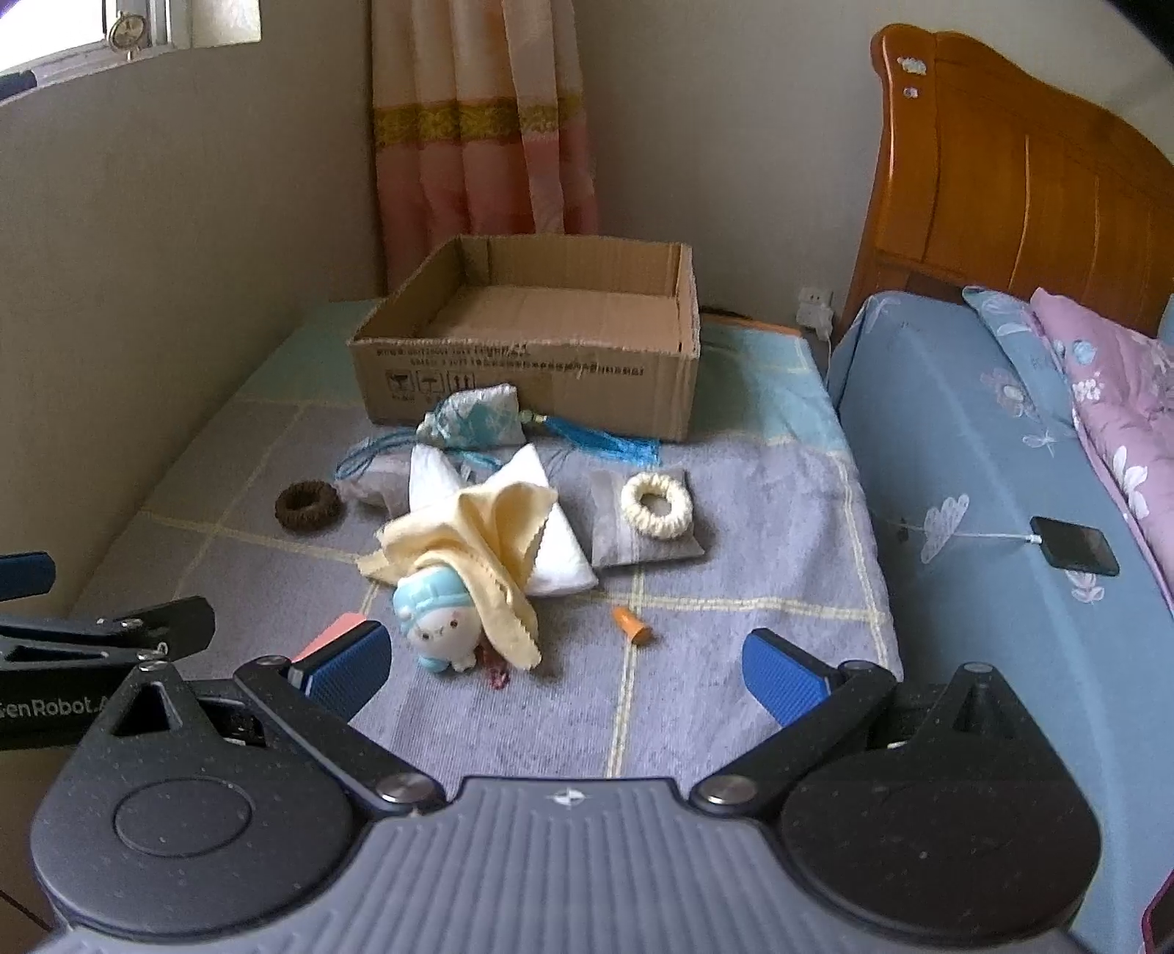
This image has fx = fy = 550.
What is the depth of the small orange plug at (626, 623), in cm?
29.7
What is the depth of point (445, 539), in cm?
26.7
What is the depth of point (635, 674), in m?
0.272
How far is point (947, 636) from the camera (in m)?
0.592
